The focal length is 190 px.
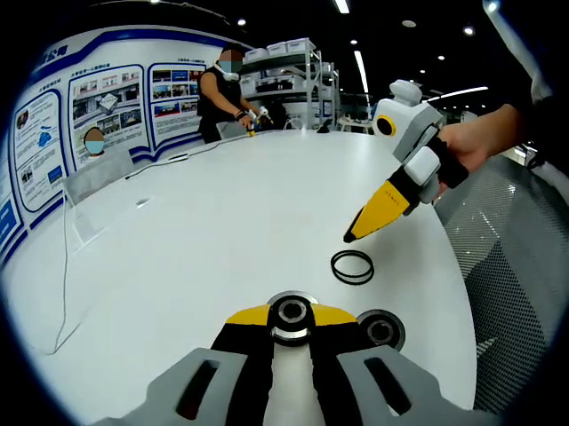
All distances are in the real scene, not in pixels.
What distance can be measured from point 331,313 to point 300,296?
44 mm

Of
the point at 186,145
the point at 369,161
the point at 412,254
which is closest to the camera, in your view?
the point at 412,254

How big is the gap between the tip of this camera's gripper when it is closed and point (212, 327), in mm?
73

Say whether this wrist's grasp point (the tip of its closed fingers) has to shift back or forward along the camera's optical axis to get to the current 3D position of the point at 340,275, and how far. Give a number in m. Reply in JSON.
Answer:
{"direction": "forward", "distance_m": 0.056}

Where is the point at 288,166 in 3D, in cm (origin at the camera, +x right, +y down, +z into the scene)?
(-0.1, -13.8, 49.6)

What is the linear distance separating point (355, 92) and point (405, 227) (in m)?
5.898

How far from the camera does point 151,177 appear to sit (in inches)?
20.97

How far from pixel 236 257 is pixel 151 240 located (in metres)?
0.149

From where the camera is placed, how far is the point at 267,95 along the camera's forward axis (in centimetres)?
201.9

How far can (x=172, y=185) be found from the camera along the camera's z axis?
17.05 inches

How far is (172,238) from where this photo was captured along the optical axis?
0.229m

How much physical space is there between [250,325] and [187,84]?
2.634 meters

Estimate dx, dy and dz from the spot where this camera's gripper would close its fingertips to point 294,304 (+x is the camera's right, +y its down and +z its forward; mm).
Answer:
(1, 4, 9)

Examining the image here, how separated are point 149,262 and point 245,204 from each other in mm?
179

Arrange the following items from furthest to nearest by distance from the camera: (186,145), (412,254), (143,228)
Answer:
(186,145) → (143,228) → (412,254)

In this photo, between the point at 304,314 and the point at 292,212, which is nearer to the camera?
the point at 304,314

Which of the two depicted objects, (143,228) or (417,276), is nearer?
(417,276)

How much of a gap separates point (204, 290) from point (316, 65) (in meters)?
3.007

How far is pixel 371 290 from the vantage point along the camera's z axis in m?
0.151

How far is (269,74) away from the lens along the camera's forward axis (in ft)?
9.188

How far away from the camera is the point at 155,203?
338 millimetres

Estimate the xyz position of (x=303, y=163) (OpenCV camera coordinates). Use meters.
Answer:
(0.042, -0.152, 0.517)

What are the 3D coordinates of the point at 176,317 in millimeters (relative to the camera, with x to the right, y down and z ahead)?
(-100, 89, 128)

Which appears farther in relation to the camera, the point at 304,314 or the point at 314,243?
the point at 314,243

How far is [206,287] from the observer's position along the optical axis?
0.529ft

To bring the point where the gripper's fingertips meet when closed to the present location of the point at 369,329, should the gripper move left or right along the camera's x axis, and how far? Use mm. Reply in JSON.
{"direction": "right", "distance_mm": 50}

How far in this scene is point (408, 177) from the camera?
0.410ft
